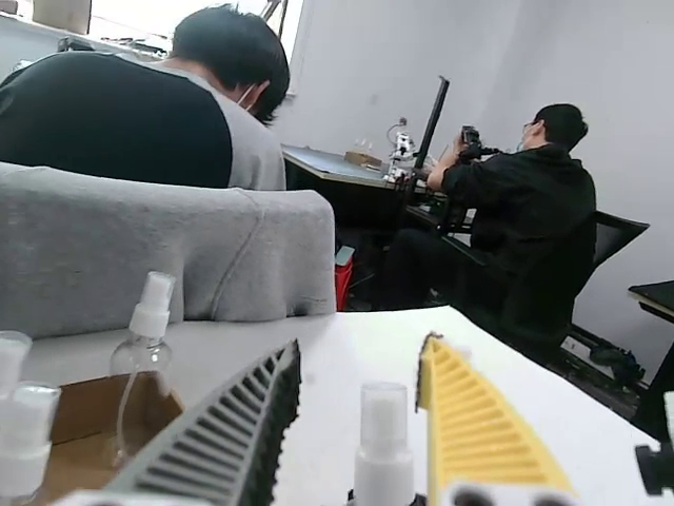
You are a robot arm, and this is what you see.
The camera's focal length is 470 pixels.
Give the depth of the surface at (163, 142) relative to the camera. 0.61 m
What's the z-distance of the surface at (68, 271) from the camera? 0.37 m
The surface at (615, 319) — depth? 2.31 m
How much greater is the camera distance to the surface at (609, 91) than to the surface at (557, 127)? 0.67 m
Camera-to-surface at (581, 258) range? 1.63 m
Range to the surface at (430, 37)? 2.74 m
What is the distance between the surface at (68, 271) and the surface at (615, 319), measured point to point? 2.50 m
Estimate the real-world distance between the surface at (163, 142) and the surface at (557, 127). 1.46 m
